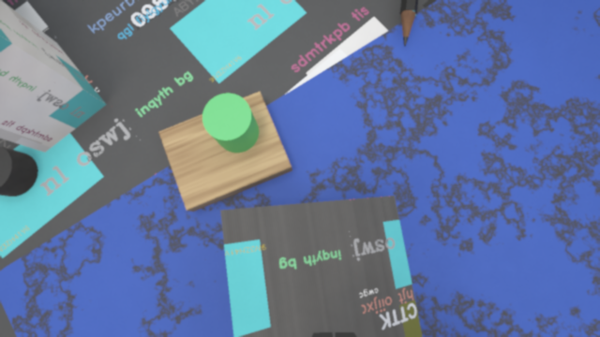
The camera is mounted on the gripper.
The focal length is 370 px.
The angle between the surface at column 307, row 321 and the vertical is 54 deg.
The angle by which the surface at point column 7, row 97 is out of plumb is 0 deg.
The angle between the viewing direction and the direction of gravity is 11 deg.
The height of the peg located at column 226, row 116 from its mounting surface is 3 centimetres.
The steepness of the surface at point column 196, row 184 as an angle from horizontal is 0 deg.
